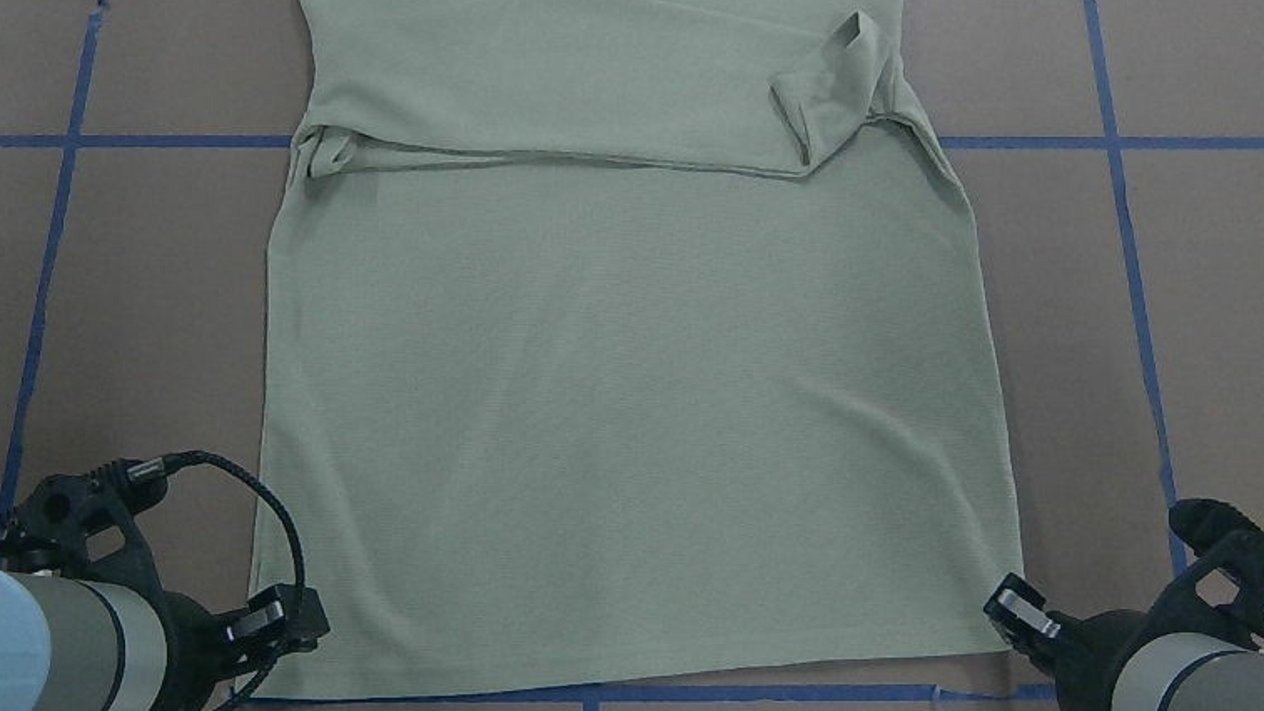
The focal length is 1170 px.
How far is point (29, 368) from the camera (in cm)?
82.8
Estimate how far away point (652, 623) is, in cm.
76.8
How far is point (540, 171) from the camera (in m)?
0.888
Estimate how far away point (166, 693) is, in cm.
56.8
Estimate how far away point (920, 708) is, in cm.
75.8
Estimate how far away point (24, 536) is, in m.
0.586
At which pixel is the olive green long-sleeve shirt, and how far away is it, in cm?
(700, 371), 83.5 cm
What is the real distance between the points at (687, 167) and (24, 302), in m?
0.497
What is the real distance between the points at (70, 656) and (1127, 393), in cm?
68.8
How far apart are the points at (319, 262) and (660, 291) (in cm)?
25.2
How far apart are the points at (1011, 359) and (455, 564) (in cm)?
42.0
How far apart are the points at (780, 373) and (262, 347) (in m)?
0.370
